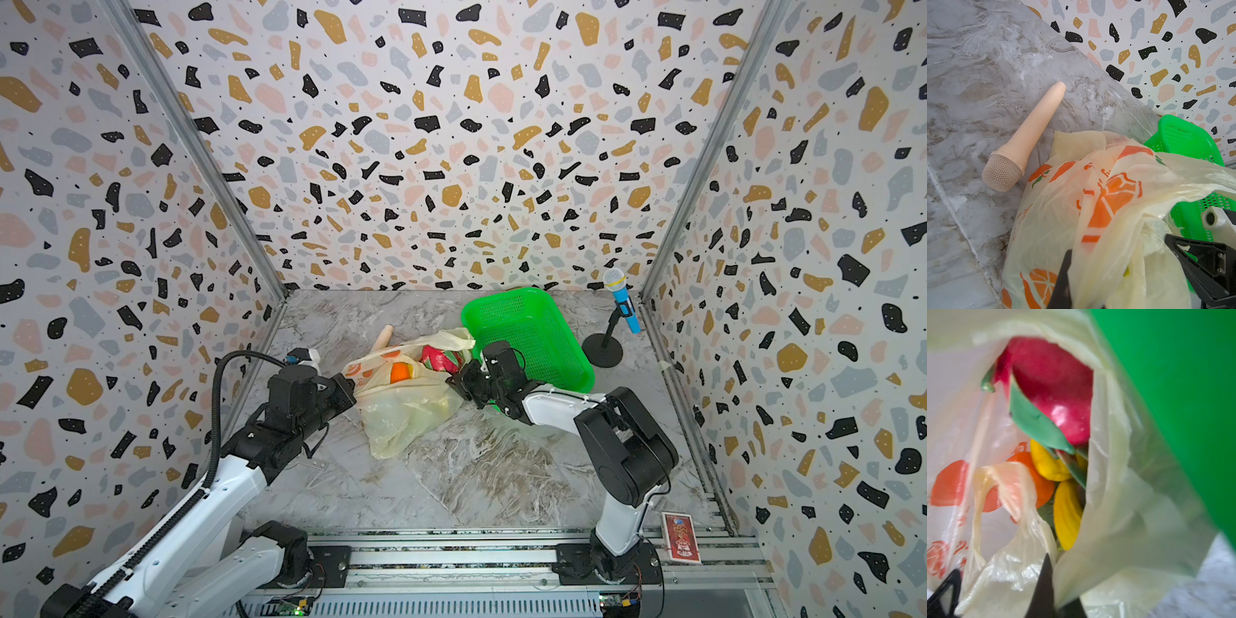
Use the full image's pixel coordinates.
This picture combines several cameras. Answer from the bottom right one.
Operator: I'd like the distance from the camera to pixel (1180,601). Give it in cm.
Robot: Approximately 16.5 centimeters.
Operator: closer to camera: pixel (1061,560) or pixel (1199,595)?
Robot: Pixel (1061,560), it seems.
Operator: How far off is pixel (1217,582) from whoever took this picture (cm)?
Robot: Estimated at 13.7 centimeters.
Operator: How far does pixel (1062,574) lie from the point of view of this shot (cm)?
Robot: It's roughly 7.4 centimeters from the lens.
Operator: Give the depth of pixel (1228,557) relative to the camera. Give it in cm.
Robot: Roughly 12.8 centimeters from the viewpoint.
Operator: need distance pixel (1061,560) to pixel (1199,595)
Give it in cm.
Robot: Somewhere around 13.2 centimeters.
